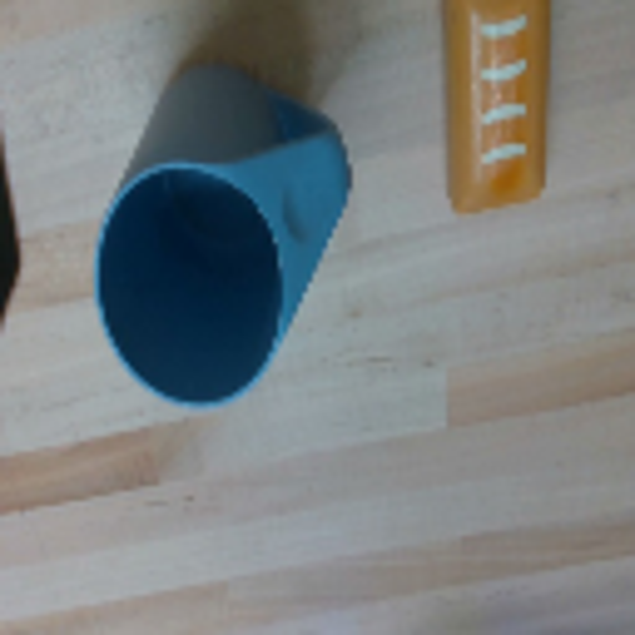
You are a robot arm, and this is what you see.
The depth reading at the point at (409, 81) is 32.9 cm.
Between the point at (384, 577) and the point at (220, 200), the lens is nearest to the point at (220, 200).
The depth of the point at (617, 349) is 38.6 cm.
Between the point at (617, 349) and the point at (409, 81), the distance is 18.5 cm.
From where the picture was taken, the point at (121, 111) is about 33.6 cm away.
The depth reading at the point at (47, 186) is 34.9 cm.
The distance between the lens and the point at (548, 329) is 38.1 cm.
